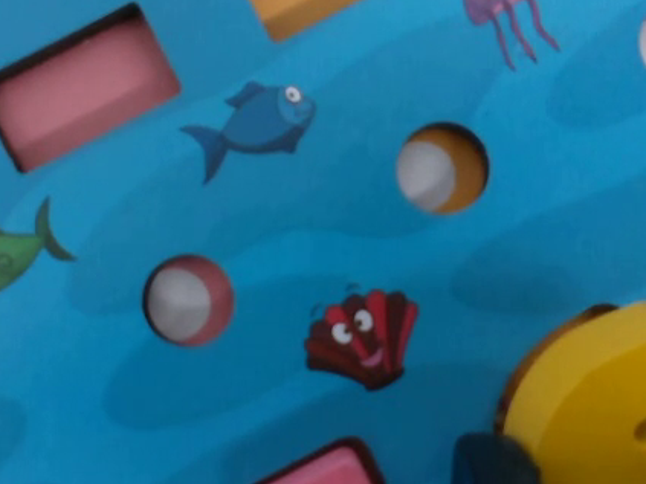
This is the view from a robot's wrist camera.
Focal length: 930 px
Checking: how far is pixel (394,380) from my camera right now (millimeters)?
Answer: 124
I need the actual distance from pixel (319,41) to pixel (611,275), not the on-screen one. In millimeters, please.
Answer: 50
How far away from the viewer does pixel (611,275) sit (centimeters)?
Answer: 12.5
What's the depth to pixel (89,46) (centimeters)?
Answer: 12.7
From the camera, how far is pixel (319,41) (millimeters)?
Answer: 125
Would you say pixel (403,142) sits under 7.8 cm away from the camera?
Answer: No.
